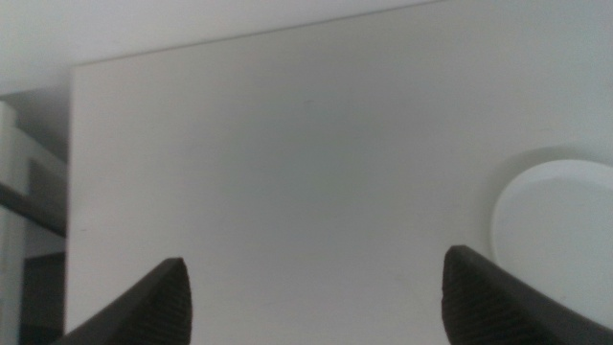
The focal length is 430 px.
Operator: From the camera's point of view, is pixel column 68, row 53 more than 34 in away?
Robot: Nope.
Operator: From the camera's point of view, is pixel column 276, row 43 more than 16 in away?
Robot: Yep.
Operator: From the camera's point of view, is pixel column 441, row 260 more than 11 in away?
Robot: Yep.
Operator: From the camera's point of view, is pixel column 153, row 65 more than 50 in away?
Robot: Nope.
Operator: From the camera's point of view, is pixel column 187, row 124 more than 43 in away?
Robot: Nope.
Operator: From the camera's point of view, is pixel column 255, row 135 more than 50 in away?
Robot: Nope.
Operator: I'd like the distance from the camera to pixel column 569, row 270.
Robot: 16.4 in.
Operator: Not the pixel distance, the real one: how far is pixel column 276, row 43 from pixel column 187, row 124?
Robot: 6.3 in.
